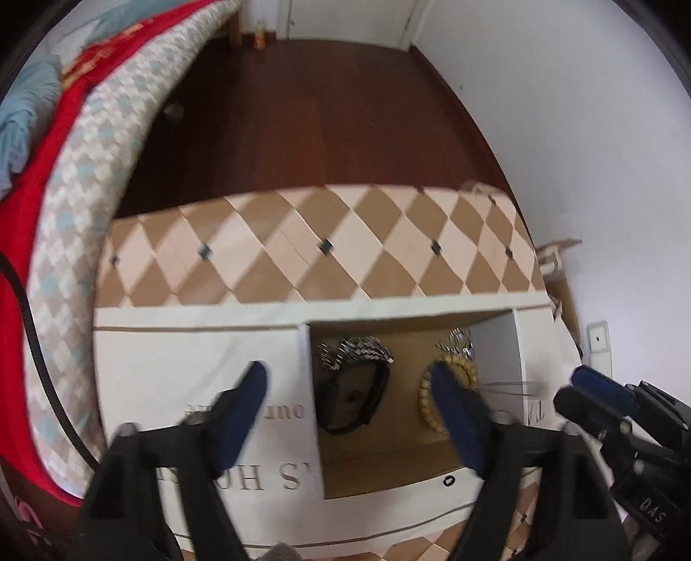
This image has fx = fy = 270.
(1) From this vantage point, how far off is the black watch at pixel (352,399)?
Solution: I'd say 219 millimeters.
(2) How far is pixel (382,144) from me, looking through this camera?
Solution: Around 918 millimeters.
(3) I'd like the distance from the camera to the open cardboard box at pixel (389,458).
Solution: 199 millimeters.
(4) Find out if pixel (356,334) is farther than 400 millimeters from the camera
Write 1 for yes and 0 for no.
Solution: 0
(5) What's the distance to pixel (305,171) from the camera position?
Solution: Close to 813 millimeters.
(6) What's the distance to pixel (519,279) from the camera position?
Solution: I'd say 297 millimeters.
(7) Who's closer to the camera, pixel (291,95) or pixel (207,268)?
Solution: Closer: pixel (207,268)
